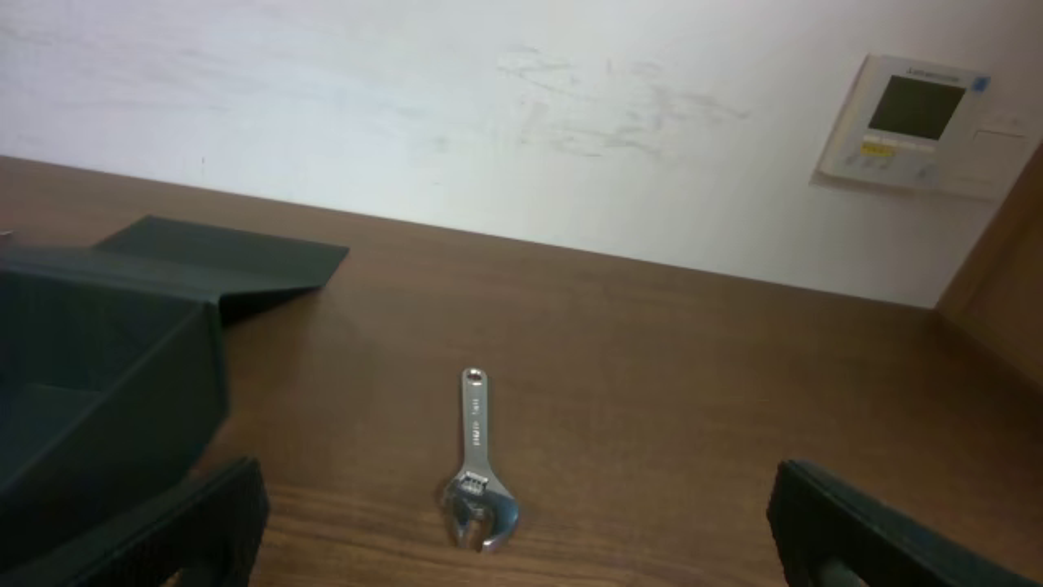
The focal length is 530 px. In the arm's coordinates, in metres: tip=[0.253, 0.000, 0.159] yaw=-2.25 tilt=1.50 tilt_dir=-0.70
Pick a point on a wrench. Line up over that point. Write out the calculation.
Wrench: at (476, 498)
Where the gripper would land: below the picture
Offset right in the picture ≈ 0.005 m
Offset up in the picture ≈ 0.132 m
Picture right, in the arm's axes = (cos(yaw), sin(yaw)) = (cos(-2.25), sin(-2.25)) = (-0.628, -0.778)
Picture up, in the arm's axes = (-sin(yaw), cos(yaw)) = (0.778, -0.628)
Move = offset right * picture right + offset up * picture up = 0.005 * (-0.628, -0.778) + 0.132 * (0.778, -0.628) = (0.100, -0.087) m
New position = tip + move = (0.253, 0.000) + (0.100, -0.087) = (0.353, -0.087) m
Length of the move = sqrt(0.100^2 + (-0.087)^2) = 0.133 m
Already lined up (within 0.02 m)? 0.133 >= 0.02, so no
